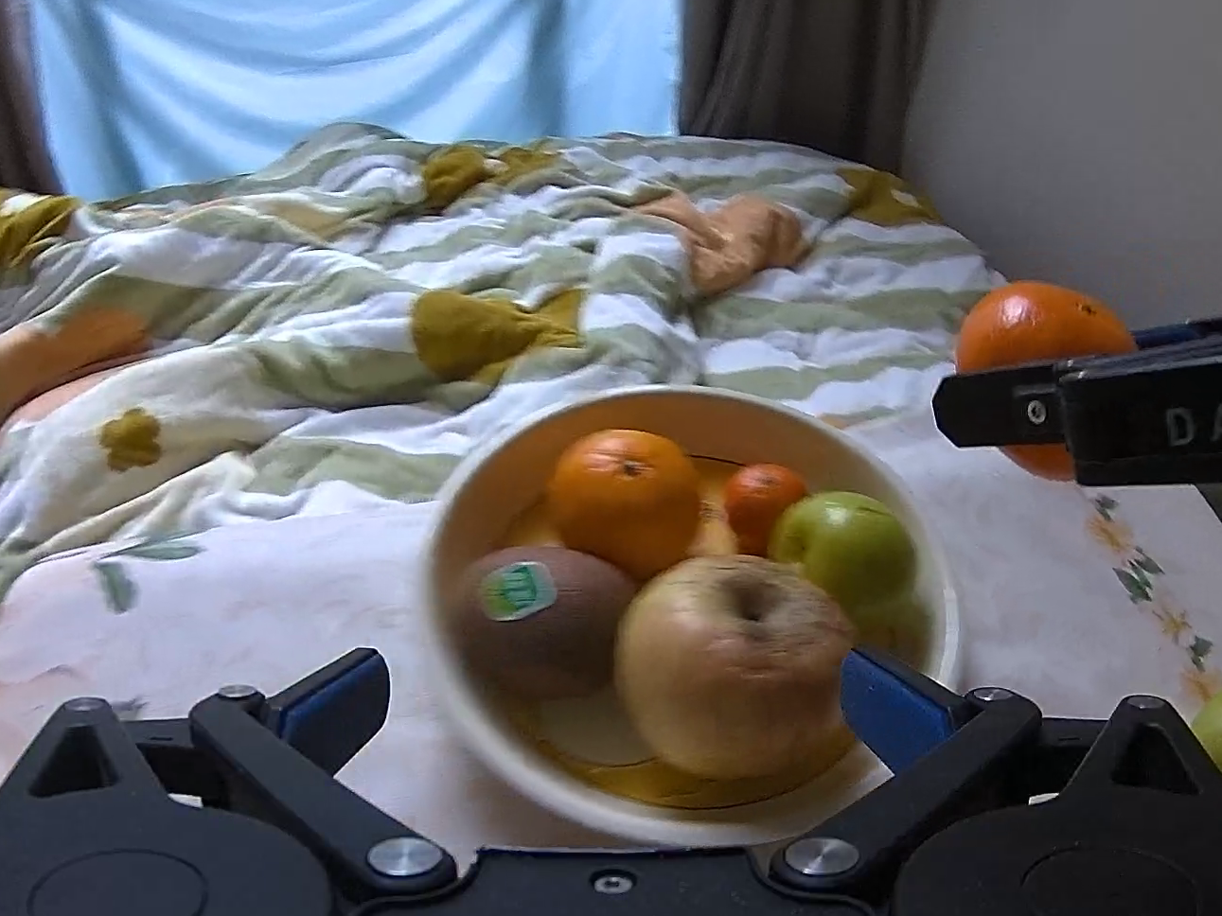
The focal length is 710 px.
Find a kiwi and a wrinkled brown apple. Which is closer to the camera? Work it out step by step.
Kiwi: pixel (530, 616), depth ≈ 21.3 cm
Wrinkled brown apple: pixel (731, 654), depth ≈ 18.2 cm
Compare the depths: 18.2 < 21.3
Closer: wrinkled brown apple
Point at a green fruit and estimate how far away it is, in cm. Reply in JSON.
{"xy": [846, 539], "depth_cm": 22.4}
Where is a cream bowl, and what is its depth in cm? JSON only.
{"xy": [504, 475], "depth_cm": 27.9}
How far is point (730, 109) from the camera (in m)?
1.188
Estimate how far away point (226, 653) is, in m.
0.245
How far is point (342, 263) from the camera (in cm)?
72.3
